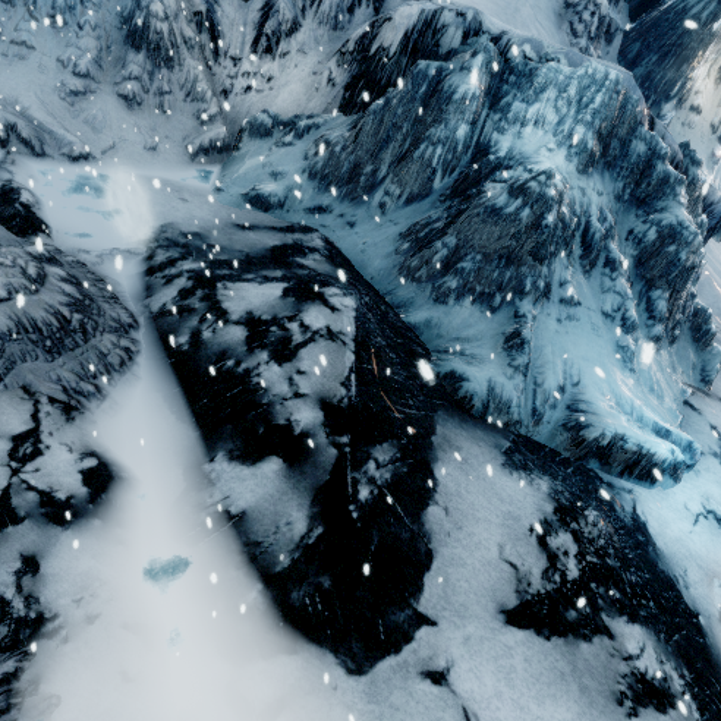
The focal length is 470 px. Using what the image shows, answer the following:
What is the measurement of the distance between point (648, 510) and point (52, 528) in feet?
28.3

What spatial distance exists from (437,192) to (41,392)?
853cm

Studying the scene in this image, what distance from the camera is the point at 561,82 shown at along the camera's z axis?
33.8 ft

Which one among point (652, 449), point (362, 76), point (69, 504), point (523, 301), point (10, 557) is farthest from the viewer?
point (362, 76)

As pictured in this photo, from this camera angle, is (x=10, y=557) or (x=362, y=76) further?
(x=362, y=76)

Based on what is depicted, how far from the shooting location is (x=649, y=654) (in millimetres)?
5635

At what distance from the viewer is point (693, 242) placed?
10596 millimetres

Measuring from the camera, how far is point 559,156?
10.3 metres

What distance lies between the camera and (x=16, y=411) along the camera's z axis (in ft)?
17.3

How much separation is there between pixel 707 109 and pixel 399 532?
24958mm

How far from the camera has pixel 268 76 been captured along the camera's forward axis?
12116 millimetres

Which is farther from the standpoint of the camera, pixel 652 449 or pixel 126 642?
pixel 652 449

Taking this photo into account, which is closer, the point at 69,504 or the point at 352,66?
the point at 69,504

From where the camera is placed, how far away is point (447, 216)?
9804mm

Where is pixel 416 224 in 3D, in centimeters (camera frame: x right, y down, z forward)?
(123, -297, 1008)

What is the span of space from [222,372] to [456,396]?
3.89 metres

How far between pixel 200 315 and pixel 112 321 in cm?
120

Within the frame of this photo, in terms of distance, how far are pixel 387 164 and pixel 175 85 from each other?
18.7 feet

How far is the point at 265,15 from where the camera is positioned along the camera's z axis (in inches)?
468

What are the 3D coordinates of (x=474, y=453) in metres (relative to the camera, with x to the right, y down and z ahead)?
(1.68, 1.36, 7.01)

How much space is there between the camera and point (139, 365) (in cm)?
668

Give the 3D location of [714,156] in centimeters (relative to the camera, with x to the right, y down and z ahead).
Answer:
(1605, -932, 2093)

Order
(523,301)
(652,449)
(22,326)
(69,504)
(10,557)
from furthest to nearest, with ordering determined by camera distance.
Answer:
1. (523,301)
2. (652,449)
3. (22,326)
4. (69,504)
5. (10,557)
